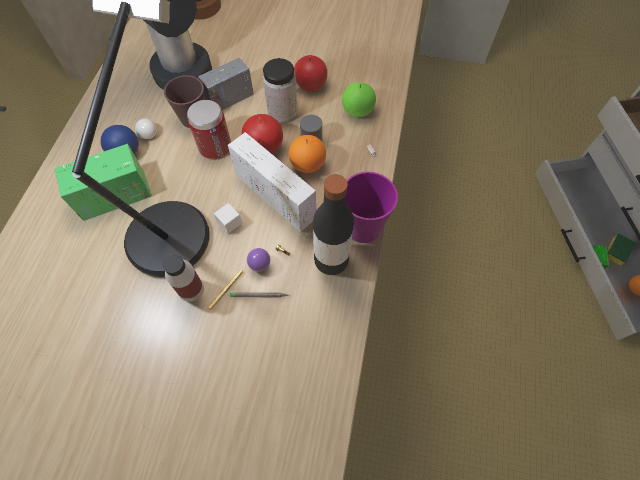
Depth estimate for the ball at pixel (258, 259), please. Use centimetres. Leave out the unit.
=> 74.3
Depth estimate for the box at pixel (227, 83), please. Use centimetres. Leave out the unit.
=> 89.3
Depth estimate for the cup at pixel (370, 203), please. Use centimetres. Leave out the unit.
=> 79.9
